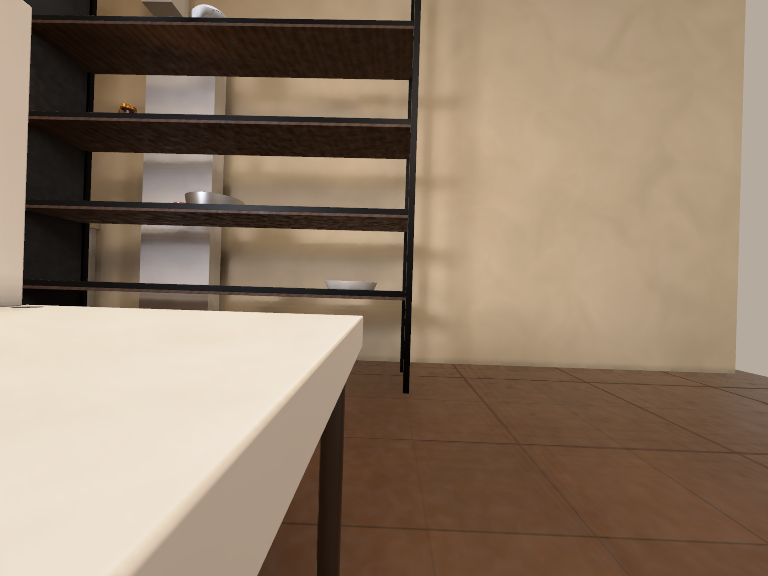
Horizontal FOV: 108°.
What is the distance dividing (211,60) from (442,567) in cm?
237.0

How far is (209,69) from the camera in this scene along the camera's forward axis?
5.503 ft

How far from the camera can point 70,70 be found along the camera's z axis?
1.64 metres

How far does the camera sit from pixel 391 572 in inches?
19.64

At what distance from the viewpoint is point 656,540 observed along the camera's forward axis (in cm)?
58.1

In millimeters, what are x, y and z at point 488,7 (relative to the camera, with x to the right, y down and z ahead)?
(715, -1919, 1937)

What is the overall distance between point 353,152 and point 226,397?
5.792 ft

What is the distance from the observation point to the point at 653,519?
63.6 cm

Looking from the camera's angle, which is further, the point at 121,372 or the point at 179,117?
the point at 179,117

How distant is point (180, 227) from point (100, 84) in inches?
49.10

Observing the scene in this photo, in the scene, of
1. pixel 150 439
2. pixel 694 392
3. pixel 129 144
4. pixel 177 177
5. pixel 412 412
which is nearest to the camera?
pixel 150 439

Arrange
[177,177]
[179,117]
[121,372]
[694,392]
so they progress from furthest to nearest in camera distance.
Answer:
[177,177] > [694,392] > [179,117] > [121,372]

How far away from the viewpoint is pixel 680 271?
75.26 inches

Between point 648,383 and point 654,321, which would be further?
point 654,321

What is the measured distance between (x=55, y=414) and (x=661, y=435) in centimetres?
152.9

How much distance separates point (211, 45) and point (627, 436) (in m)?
2.60

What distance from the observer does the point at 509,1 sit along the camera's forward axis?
6.348ft

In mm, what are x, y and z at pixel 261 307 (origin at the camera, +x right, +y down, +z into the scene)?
(-847, 135, 1956)

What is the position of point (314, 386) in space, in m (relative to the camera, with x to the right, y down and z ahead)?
(-0.030, 0.043, 0.124)

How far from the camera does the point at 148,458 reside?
57 mm

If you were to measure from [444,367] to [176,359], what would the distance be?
1.84 meters

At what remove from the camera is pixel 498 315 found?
1930mm

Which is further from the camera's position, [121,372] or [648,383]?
[648,383]
